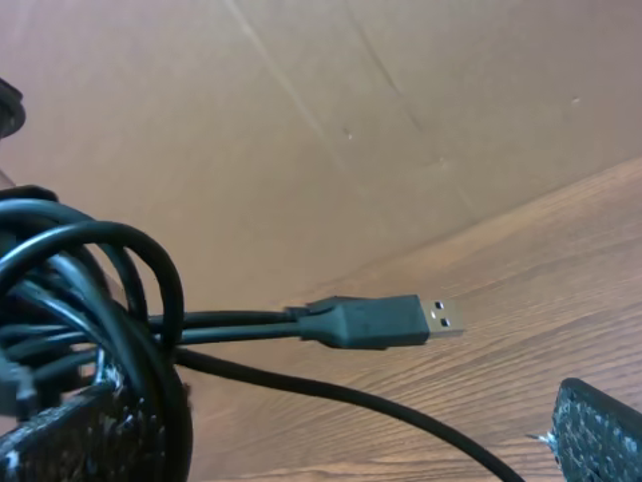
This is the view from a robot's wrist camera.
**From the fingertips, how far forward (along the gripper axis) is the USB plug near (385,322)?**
27 millimeters

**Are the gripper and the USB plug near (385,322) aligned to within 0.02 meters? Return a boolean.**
true

